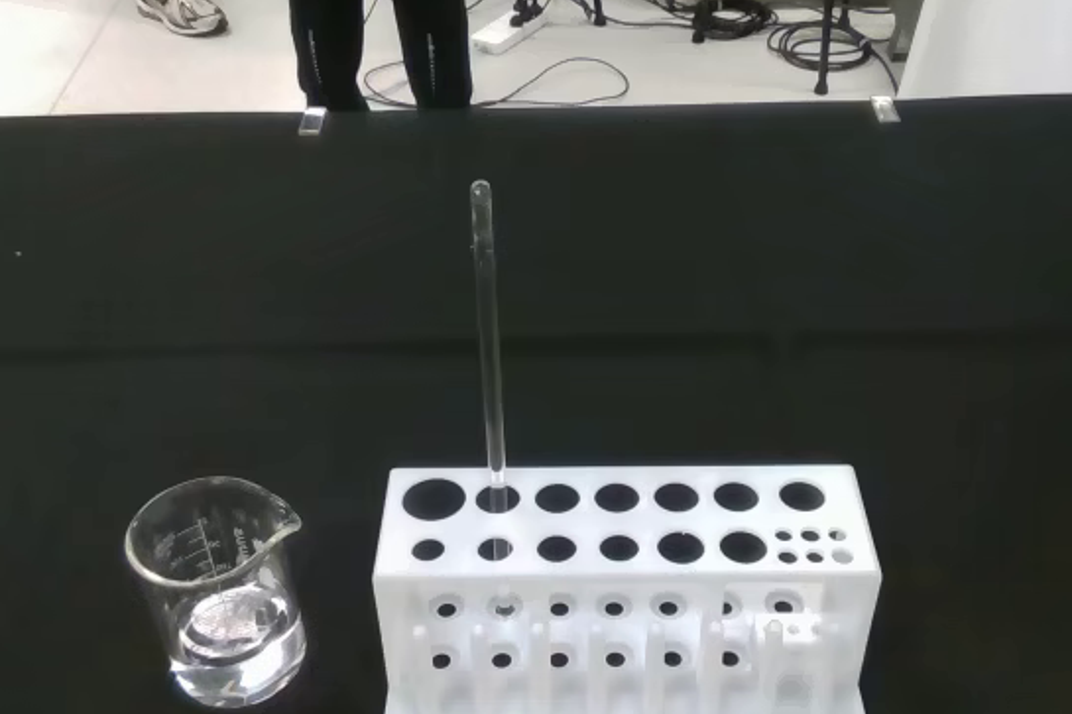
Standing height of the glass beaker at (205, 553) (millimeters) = 97
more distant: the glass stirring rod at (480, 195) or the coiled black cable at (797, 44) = coiled black cable
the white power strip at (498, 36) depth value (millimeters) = 2831
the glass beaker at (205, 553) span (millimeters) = 111
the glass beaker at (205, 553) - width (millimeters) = 68
